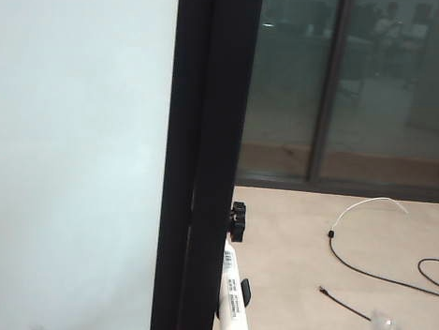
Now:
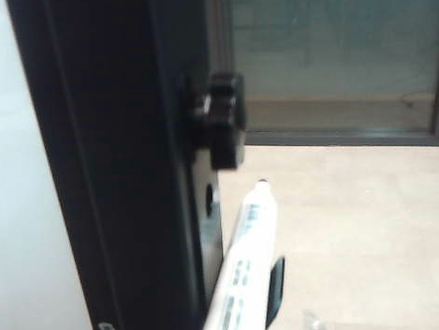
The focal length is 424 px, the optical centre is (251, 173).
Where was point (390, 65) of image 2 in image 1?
[277, 118]
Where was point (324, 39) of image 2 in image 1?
hidden
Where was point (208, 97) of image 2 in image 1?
[235, 213]
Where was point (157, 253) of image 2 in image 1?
[208, 275]
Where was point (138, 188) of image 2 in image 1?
[208, 248]
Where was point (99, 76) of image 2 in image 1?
[206, 209]
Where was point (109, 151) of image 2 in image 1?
[201, 234]
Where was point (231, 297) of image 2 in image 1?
[231, 294]
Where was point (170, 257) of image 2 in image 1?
[213, 276]
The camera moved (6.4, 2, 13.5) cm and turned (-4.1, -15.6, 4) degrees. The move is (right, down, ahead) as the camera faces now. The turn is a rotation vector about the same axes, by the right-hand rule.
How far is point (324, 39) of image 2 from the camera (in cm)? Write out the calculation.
Same point in image 1: hidden, so can't triangulate
Depth by eye: about 193.3 cm
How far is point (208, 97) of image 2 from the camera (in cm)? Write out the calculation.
Same point in image 1: (235, 213)
Lens distortion: small
Without the rotation = (235, 213) rotated by (4.1, 15.6, -4) degrees = (354, 180)
Disparity in x = 354 - 208 = 146 px
Pixels from centre = 354 - 251 = 103 px
Depth = (focal length * move right - pixels from centre * move ahead) / disparity = (424 * 6.4 - 103 * 13.5) / 146 = (2713.6 - 1390.5) / 146 = 1323.1 / 146 = 9.1 cm
